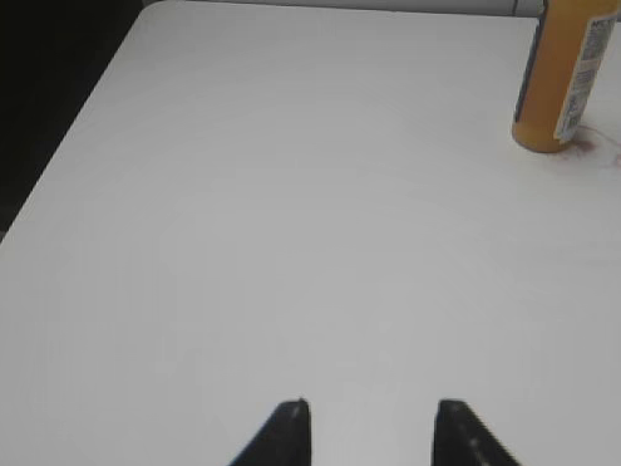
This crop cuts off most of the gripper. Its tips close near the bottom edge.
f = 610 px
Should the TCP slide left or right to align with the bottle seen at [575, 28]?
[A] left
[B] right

B

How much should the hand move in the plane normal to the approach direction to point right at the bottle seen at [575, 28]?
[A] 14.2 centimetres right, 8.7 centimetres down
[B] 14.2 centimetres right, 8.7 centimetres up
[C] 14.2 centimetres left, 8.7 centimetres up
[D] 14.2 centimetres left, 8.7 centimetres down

B

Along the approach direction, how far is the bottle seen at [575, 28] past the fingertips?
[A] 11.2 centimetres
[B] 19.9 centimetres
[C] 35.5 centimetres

C

